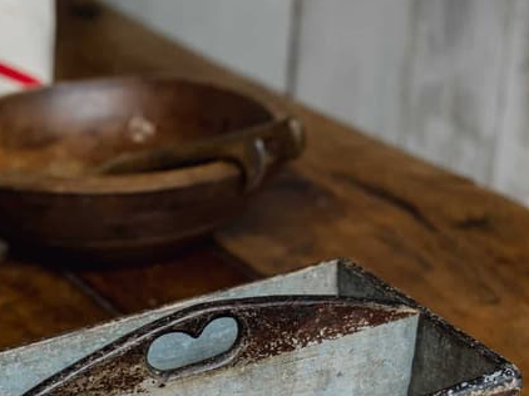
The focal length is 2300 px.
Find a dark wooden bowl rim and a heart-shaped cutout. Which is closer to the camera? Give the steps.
Dark wooden bowl rim: pixel (77, 183), depth ≈ 199.8 cm
Heart-shaped cutout: pixel (193, 346), depth ≈ 166.6 cm
Depths: 166.6 < 199.8
Closer to the camera: heart-shaped cutout
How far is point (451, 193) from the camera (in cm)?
235.7
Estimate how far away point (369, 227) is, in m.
2.236
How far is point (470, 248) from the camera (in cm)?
218.4
